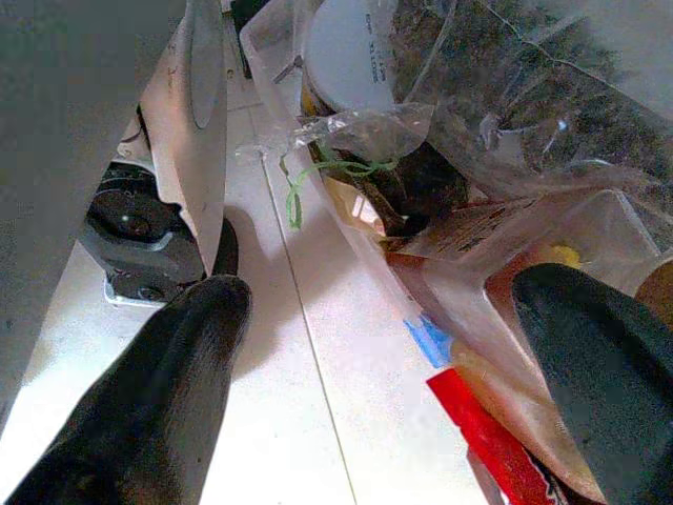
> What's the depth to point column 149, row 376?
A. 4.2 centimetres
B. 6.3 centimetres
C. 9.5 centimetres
B
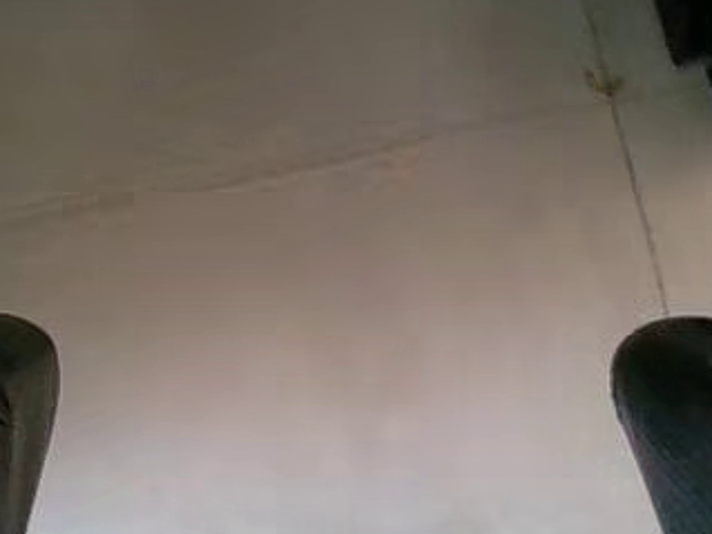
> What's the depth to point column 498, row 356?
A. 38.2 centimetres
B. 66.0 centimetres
B
